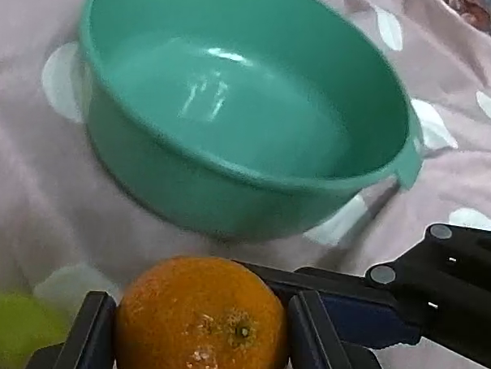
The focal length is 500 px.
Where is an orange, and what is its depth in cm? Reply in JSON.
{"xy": [198, 325], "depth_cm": 10.1}
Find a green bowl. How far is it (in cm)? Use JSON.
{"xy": [239, 106], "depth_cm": 35.5}
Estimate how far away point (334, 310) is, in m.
0.12
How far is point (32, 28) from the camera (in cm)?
34.7
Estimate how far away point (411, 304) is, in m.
0.12
